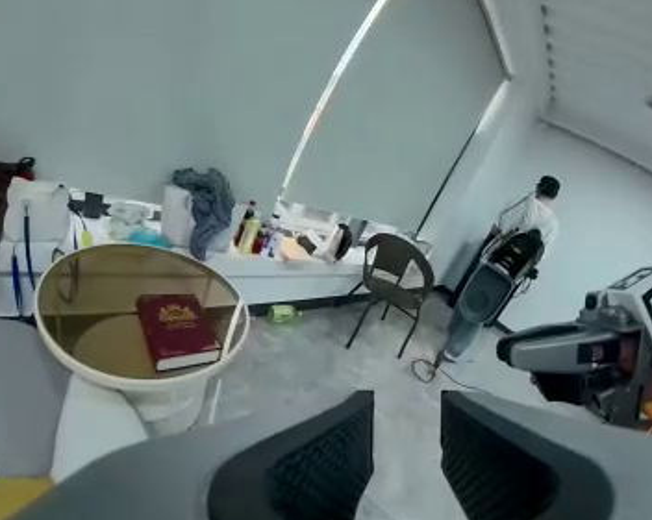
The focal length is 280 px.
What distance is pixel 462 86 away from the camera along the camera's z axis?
6.302 ft

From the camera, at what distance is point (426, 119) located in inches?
75.76

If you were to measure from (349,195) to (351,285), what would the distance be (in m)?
0.67

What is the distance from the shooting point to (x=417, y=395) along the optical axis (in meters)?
1.52

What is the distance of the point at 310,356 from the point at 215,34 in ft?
5.17

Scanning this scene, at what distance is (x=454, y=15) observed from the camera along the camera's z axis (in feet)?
4.80

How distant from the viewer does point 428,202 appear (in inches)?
99.95

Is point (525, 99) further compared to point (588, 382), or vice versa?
point (525, 99)

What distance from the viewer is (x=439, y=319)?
2670mm

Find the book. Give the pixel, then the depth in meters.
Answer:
[176, 334], 0.675 meters

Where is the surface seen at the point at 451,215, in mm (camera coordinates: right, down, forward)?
(1234, -461, 2592)

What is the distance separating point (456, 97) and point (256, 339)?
2320 millimetres

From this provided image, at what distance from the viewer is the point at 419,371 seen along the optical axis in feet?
5.73

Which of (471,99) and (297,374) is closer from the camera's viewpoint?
(297,374)

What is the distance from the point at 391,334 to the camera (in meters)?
2.08

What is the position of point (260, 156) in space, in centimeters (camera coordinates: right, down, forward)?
(-33.9, -50.4, 139.0)

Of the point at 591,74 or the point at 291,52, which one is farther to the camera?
the point at 591,74

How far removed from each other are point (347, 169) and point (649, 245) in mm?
3415
